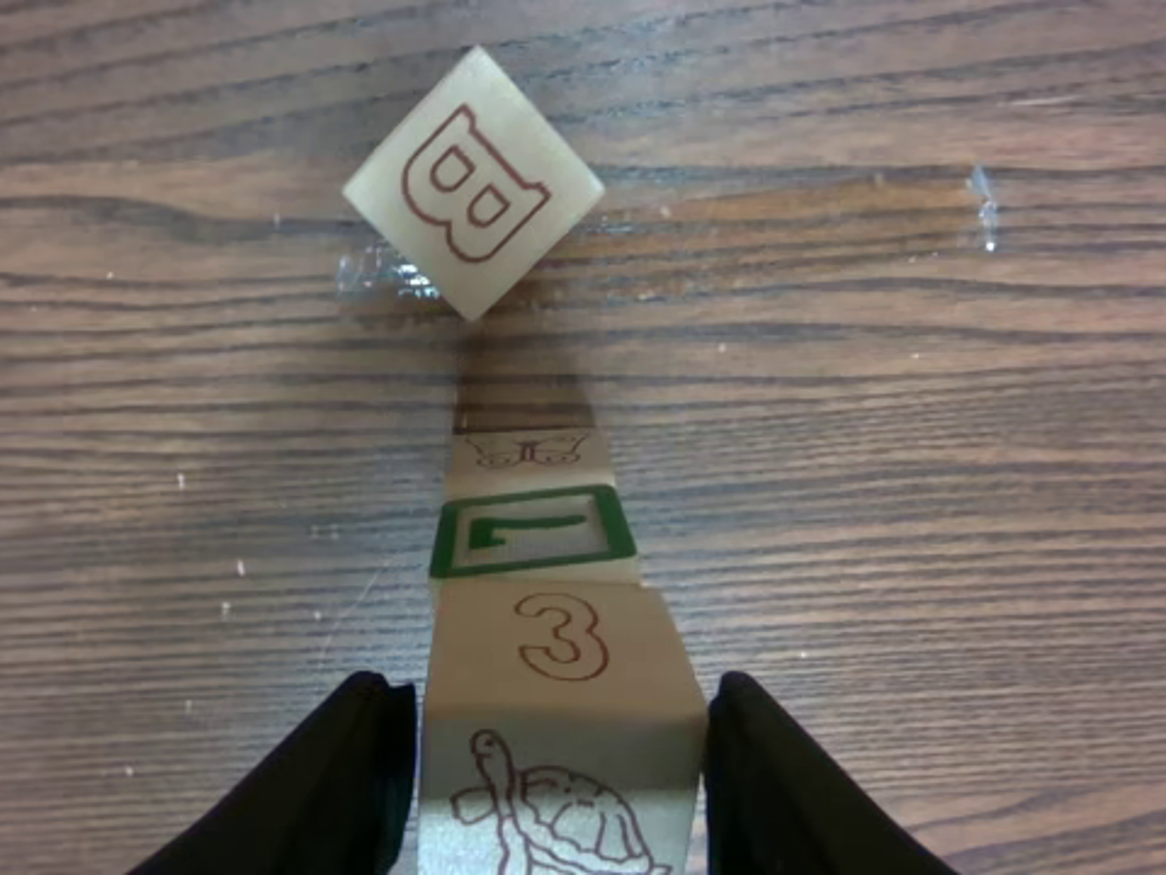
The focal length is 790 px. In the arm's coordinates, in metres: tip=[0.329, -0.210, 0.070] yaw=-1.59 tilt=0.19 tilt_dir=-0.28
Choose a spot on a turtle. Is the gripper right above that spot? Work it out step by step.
Turtle: pixel (569, 834)
Spot straight below the gripper: (524, 718)
Offset right in the image ~ 0.004 m
Offset up in the image ~ -0.006 m
Image right, in the arm's axes = (cos(yaw), sin(yaw)) = (cos(-1.59), sin(-1.59)) = (-0.019, -1.000)
Image up, in the arm's axes = (-sin(yaw), cos(yaw)) = (1.000, -0.019)
Move = offset right * image right + offset up * image up = 0.004 * (-0.019, -1.000) + (-0.006) * (1.000, -0.019) = (-0.006, -0.004) m
Goal = tip + move = (0.329, -0.210) + (-0.006, -0.004) = (0.323, -0.214) m
Distance to move = sqrt((-0.006)**2 + (-0.004)**2) = 0.007 m
Lined up (within 0.02 m)? 0.007 < 0.02, so yes
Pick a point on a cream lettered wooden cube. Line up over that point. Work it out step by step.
Cream lettered wooden cube: pixel (472, 185)
Spot straight below the gripper: (524, 718)
Offset right in the image ~ -0.007 m
Offset up in the image ~ 0.063 m
Image right, in the arm's axes = (cos(yaw), sin(yaw)) = (cos(-1.59), sin(-1.59)) = (-0.019, -1.000)
Image up, in the arm's axes = (-sin(yaw), cos(yaw)) = (1.000, -0.019)
Move = offset right * image right + offset up * image up = -0.007 * (-0.019, -1.000) + 0.063 * (1.000, -0.019) = (0.063, 0.006) m
Goal = tip + move = (0.329, -0.210) + (0.063, 0.006) = (0.392, -0.204) m
Distance to move = sqrt(0.063**2 + 0.006**2) = 0.063 m
Lined up before moving (within 0.02 m)? 0.063 >= 0.02, so no
